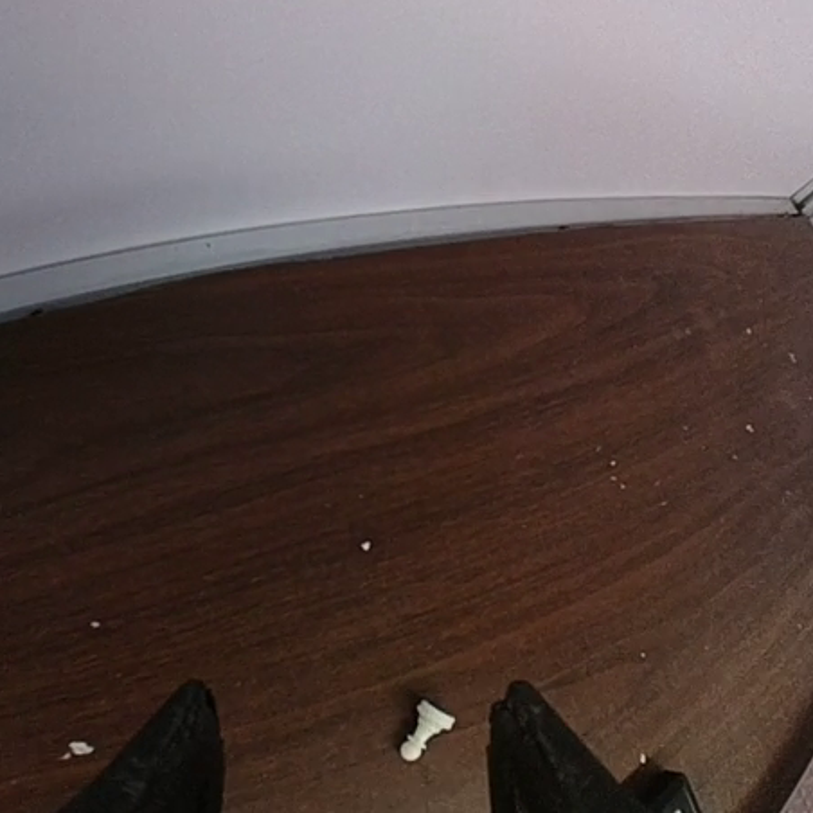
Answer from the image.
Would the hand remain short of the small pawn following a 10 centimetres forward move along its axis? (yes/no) No.
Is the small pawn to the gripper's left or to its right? Right.
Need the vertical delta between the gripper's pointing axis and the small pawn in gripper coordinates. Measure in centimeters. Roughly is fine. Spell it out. Down twelve centimetres.
